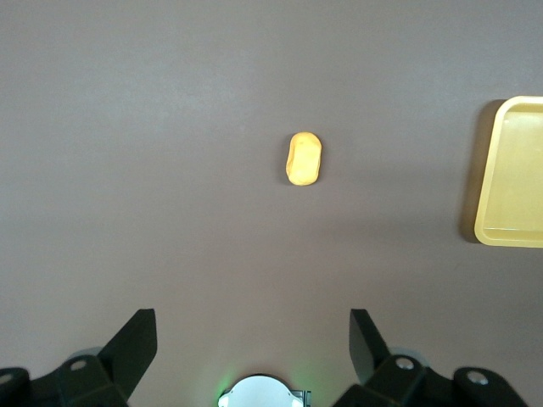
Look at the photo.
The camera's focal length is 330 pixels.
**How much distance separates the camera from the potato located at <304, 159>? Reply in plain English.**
The potato located at <304, 159> sits 22.0 inches from the camera.

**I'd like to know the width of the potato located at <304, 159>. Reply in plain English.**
The potato located at <304, 159> has a width of 2.3 inches.

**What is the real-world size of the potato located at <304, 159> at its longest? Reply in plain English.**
Measured along its longest side, the potato located at <304, 159> is about 3.7 inches.

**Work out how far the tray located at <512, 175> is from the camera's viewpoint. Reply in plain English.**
By my estimate, the tray located at <512, 175> is 23.4 inches from the camera.

